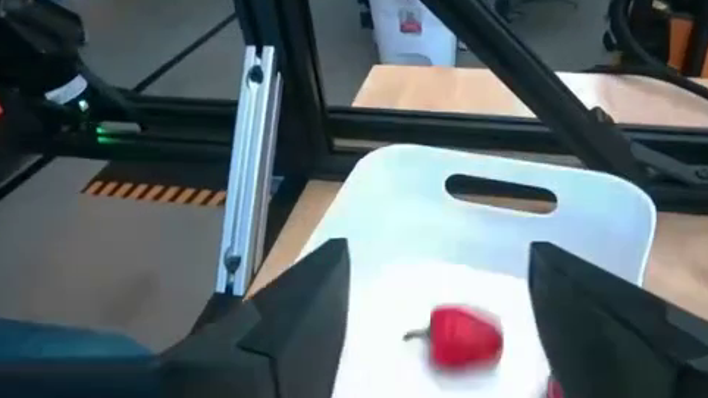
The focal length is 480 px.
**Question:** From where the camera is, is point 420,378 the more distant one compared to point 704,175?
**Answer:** nope

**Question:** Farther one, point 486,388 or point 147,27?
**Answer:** point 147,27

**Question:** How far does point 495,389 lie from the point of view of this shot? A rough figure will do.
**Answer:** 0.23m

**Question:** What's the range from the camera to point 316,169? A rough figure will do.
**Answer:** 0.37m

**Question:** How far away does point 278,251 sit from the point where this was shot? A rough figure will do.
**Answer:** 0.32m

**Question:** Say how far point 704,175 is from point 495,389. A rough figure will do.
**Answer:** 0.20m

